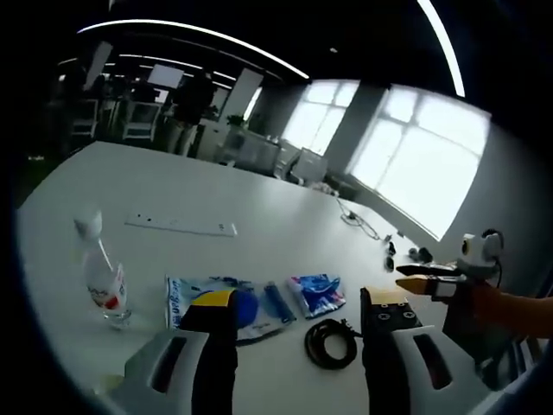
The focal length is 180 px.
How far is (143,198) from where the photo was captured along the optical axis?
0.376 m

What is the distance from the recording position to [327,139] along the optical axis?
321.8cm

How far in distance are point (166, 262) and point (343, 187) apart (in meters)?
2.193

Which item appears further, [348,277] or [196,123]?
[196,123]

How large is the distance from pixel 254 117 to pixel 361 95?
3802 mm

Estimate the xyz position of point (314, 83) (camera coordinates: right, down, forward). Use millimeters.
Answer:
(503, -3190, 3675)

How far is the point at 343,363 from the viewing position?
23.4cm

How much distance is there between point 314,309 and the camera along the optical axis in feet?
1.110

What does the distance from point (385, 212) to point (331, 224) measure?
5.310ft

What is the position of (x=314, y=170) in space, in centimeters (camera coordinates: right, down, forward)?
(24.0, -51.9, 219.3)

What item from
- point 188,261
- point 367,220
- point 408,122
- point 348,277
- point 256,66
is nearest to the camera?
point 188,261

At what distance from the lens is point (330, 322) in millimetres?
316

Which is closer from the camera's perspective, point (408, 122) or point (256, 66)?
point (408, 122)

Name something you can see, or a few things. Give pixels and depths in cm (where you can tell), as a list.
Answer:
- black cable (330, 342)
- flat see-through packet (192, 287)
- clear water bottle (105, 282)
- white table (259, 225): 56.0 cm

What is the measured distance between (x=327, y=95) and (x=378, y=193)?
2.516m

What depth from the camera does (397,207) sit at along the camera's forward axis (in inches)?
81.66

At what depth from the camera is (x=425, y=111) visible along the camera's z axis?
1.747 meters

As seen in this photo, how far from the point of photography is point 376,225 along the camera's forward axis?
1.296 m
